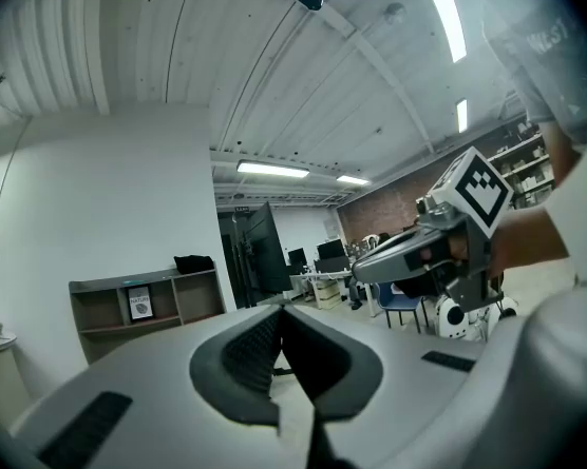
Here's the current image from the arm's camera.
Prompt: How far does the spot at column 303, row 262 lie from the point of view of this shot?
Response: The camera sees the spot at column 303, row 262 at a depth of 3.649 m.

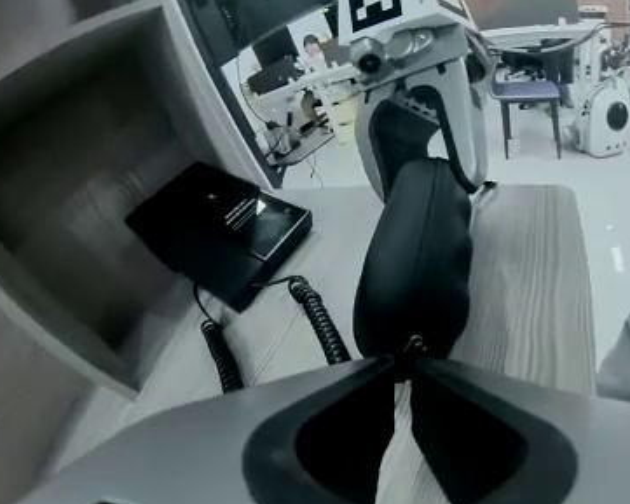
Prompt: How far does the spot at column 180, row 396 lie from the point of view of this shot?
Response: The camera sees the spot at column 180, row 396 at a depth of 0.211 m.

